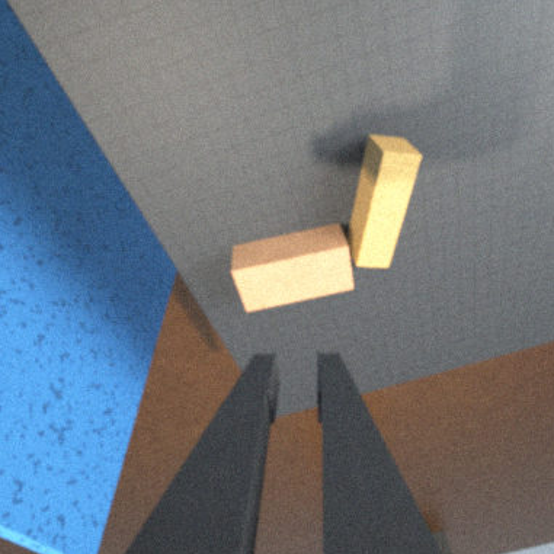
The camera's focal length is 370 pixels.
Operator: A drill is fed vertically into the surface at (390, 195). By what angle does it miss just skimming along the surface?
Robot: 90°
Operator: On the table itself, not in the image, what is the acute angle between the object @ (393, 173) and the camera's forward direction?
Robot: 8°
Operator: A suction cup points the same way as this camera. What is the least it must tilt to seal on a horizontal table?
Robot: 36°
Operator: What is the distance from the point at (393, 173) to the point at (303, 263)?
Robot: 12.1 centimeters
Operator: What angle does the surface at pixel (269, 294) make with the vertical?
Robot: 90°
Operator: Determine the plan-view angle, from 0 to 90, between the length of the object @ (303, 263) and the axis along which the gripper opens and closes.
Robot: 8°
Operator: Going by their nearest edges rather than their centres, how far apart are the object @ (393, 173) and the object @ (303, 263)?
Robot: 0.6 centimeters
